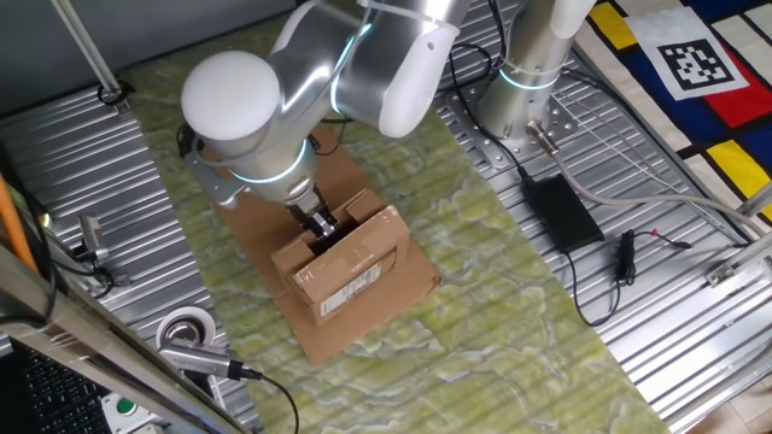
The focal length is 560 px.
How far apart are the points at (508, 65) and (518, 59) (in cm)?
3.2
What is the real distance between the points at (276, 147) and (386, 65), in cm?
14.1
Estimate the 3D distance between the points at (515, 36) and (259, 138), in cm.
63.6
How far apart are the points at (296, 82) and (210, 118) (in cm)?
9.3
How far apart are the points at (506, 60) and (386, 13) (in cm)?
56.9
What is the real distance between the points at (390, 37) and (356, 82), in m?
0.054
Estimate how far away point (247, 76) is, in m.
0.495
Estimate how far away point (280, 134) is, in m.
0.565
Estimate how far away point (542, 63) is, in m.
1.017
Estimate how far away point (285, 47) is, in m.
0.548
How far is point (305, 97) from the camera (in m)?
0.556
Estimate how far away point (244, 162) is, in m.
0.577
